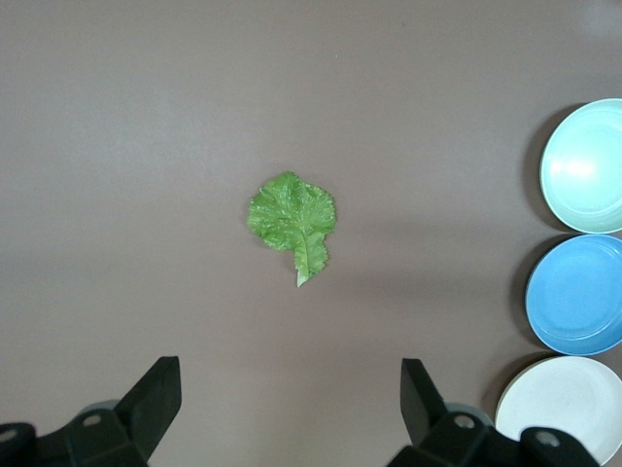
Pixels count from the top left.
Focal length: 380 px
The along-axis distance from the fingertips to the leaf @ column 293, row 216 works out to 40.1 centimetres.
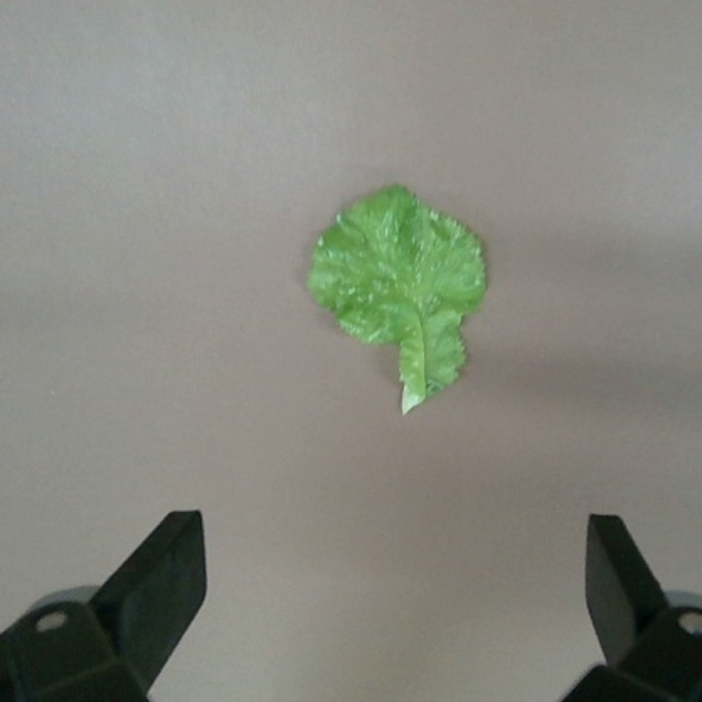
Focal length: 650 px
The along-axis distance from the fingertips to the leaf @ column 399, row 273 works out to 32.5 centimetres.
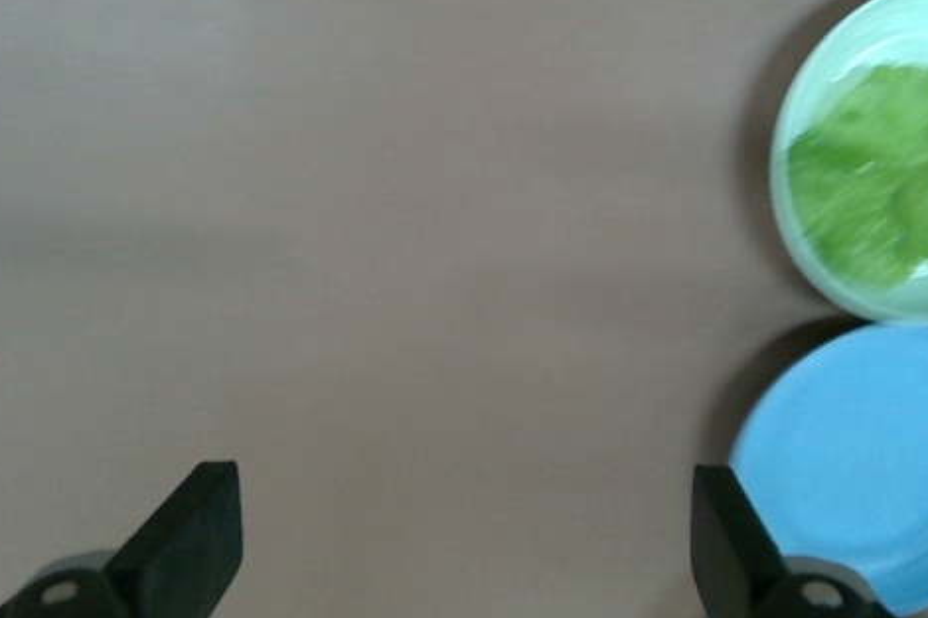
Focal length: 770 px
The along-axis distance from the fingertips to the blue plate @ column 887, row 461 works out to 30.7 centimetres.
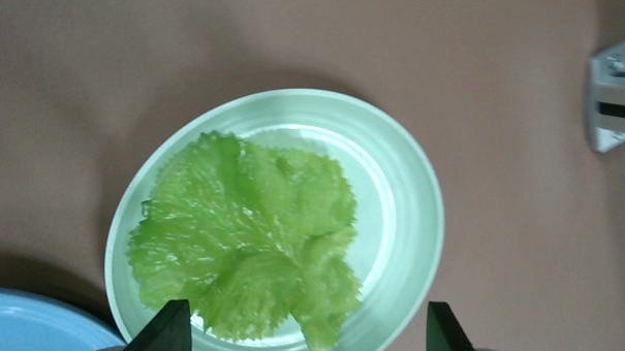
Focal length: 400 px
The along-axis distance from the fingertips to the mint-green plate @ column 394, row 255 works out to 11.2 centimetres.
